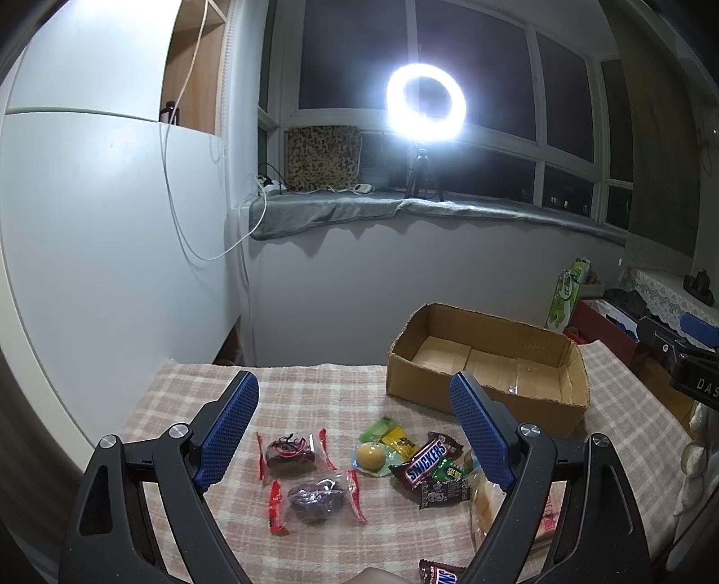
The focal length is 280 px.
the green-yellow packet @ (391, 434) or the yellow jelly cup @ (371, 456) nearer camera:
The yellow jelly cup.
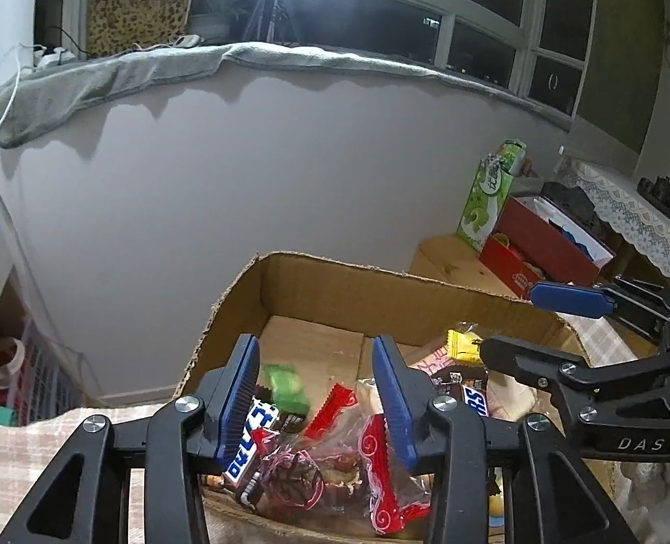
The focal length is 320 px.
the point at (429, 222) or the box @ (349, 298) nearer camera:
The box @ (349, 298).
